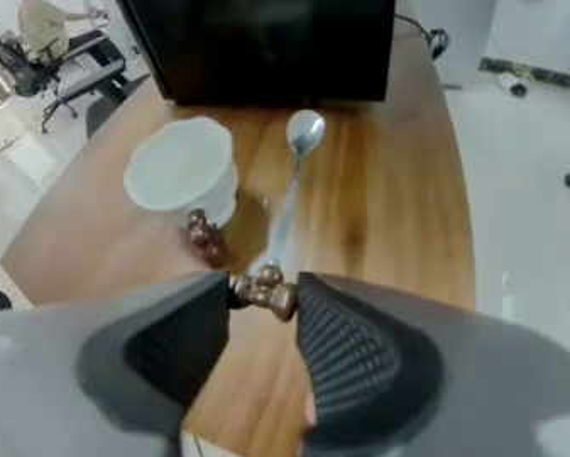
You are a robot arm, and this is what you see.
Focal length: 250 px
Tell me the distance between the camera and the cup. Answer in cm. Number only.
24.7
Which is further into the scene, the point at (210, 197) or the point at (109, 121)?
point at (109, 121)
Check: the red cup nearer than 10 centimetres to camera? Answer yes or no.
not visible
